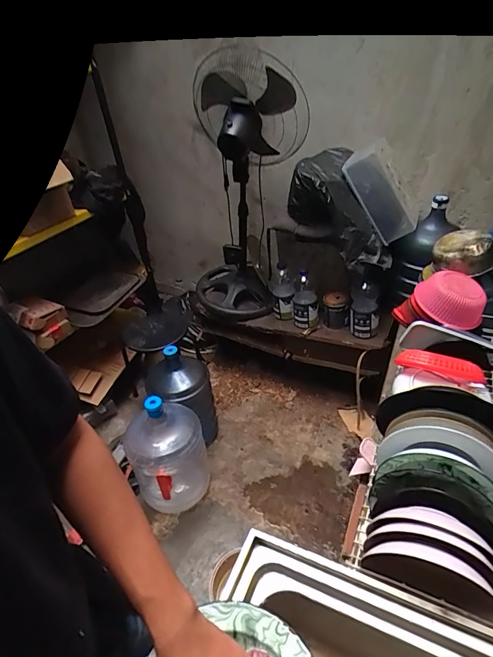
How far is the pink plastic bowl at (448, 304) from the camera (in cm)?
109.5
